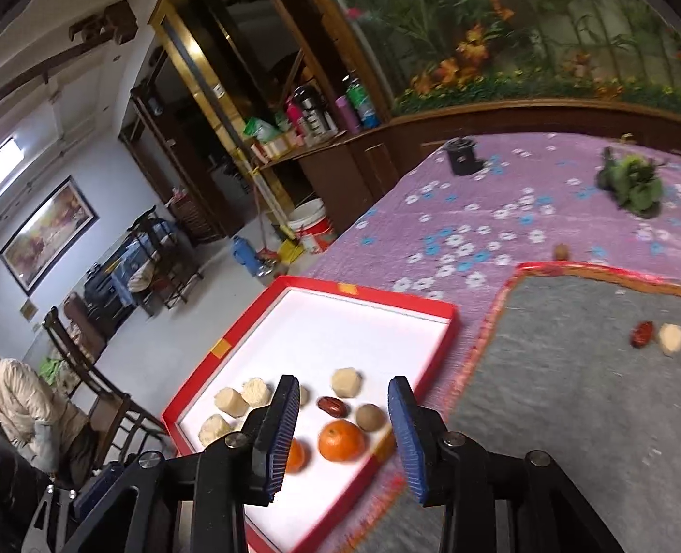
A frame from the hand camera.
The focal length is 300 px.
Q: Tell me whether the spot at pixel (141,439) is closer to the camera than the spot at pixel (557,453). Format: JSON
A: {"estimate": false}
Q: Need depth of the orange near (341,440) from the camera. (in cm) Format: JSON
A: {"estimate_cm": 19.1}
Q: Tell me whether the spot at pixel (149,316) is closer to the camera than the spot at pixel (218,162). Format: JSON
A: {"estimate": true}
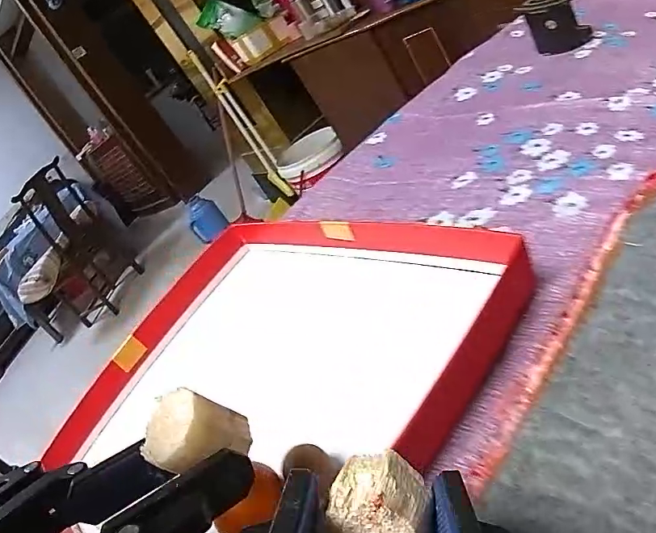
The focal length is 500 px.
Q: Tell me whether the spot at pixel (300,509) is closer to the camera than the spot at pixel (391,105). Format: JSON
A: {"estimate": true}
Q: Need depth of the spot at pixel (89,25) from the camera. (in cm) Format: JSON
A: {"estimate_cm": 322.3}
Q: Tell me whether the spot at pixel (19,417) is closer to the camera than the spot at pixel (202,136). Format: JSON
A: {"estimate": true}
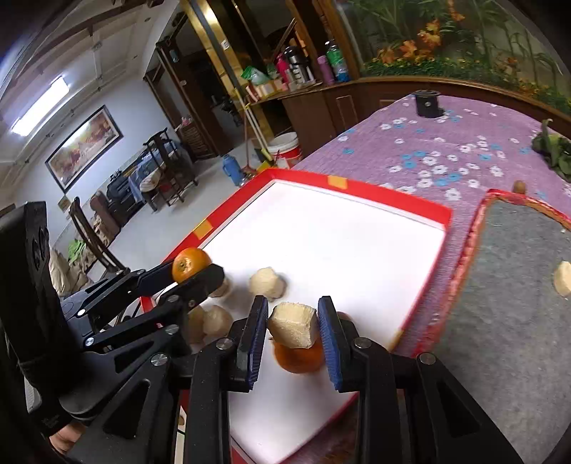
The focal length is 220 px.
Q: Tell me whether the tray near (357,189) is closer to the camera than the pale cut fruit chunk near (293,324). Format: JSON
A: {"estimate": false}
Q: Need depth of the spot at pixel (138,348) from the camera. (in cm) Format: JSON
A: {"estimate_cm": 7.5}
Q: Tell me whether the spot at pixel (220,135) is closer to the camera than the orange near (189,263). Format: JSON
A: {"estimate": false}
